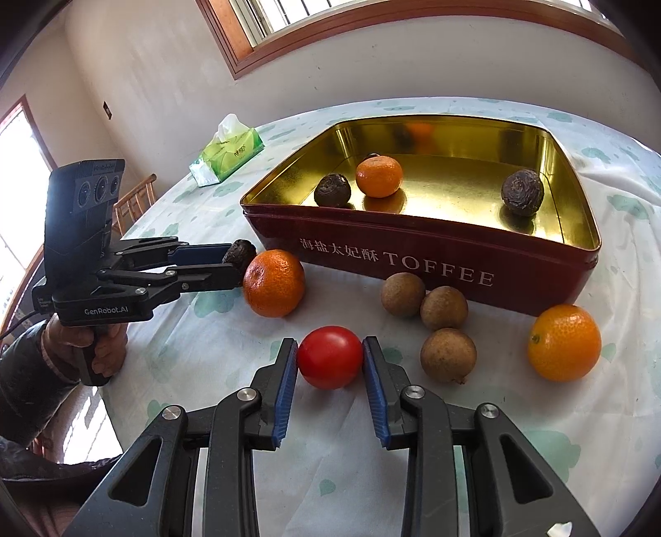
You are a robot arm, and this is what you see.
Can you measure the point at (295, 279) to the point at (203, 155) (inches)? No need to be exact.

My estimate is 16 in.

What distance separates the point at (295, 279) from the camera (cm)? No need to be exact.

It's roughly 15 cm from the lens.

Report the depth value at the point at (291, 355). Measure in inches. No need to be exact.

About 4 in from the camera.

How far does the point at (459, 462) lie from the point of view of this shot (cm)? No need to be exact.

It's 8 cm away.

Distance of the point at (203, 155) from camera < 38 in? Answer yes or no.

Yes

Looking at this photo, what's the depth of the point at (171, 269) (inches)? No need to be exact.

Its depth is about 6 in.

